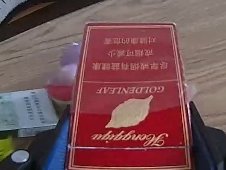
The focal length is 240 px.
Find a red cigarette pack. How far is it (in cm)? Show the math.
Location: (128, 96)
Edges: (72, 104), (189, 103)
Apparent size = √((189 - 72)² + (104 - 103)²) = 117 px
True size ≈ 6.2 cm
Depth = focal length × true size / apparent size = 240 × 6.2 / 117 = 12.7 cm
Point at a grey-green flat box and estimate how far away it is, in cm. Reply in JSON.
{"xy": [0, 115], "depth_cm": 18.0}
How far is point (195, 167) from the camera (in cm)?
9.5
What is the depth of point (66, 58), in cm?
20.6
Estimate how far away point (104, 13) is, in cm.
31.7
